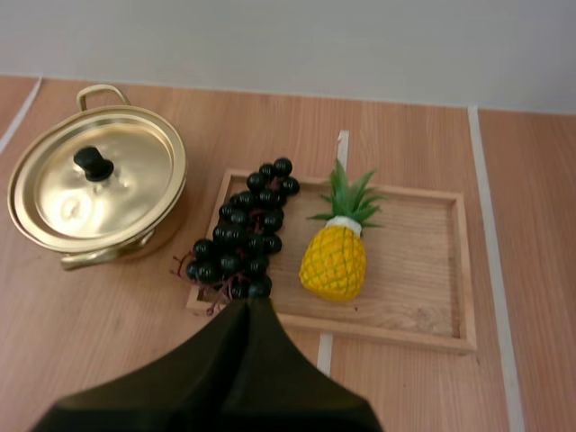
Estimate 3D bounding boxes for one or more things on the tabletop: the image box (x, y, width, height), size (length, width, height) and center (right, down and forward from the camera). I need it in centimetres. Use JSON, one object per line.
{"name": "gold metal pot", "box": [8, 85, 178, 185], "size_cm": [17.0, 16.4, 10.0], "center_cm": [-18.2, -3.1, 36.2]}

